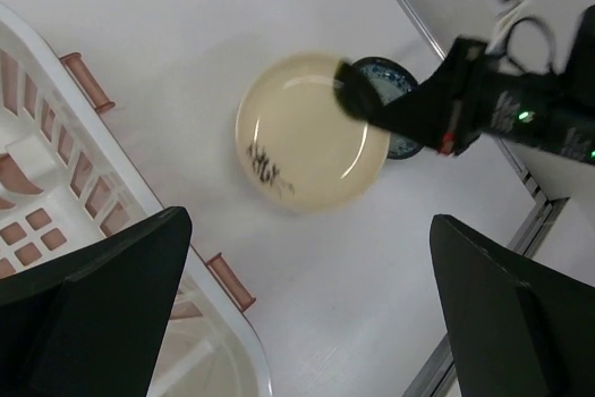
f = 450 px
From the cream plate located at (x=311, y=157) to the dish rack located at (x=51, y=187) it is 235 millimetres.
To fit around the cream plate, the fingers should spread 114 millimetres.
